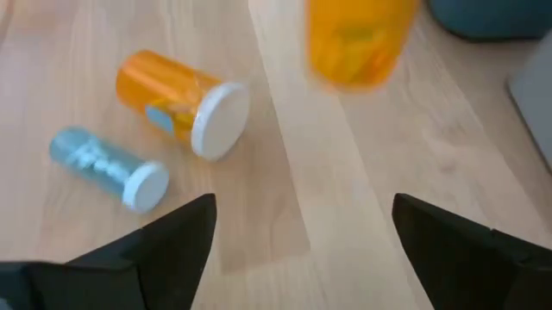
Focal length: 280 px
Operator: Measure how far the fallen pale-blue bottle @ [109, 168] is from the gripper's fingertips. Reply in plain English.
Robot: The gap between the jaw tips and the fallen pale-blue bottle @ [109, 168] is about 10.6 centimetres.
